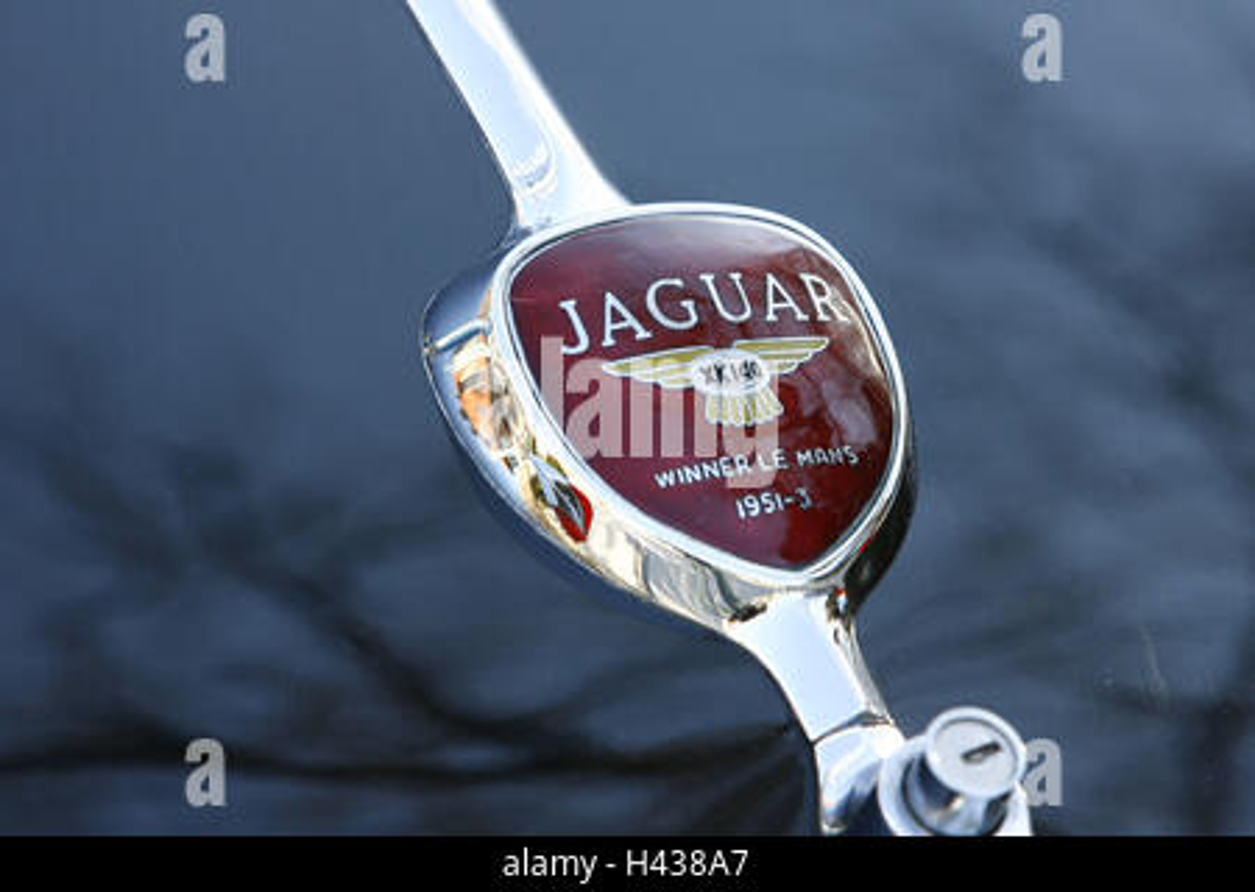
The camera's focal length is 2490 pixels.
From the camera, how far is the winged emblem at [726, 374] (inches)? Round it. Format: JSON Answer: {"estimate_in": 17}
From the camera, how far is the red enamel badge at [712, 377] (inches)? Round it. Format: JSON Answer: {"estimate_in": 17}
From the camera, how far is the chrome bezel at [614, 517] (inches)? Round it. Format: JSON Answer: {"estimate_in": 17}
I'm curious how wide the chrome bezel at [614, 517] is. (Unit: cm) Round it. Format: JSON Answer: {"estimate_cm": 8}
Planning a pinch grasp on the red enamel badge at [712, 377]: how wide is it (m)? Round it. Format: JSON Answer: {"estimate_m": 0.07}
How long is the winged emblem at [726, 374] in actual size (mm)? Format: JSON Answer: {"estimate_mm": 38}
